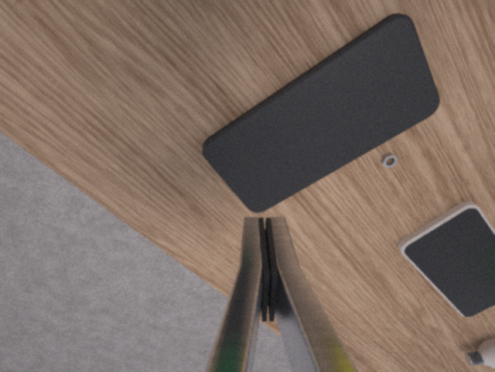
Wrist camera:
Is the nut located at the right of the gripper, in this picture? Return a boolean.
true
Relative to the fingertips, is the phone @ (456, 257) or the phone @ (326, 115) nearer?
the phone @ (326, 115)
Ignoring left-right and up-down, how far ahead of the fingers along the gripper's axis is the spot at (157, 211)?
10.4 cm
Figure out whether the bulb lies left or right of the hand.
right
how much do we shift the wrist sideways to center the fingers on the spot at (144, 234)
9.0 cm left
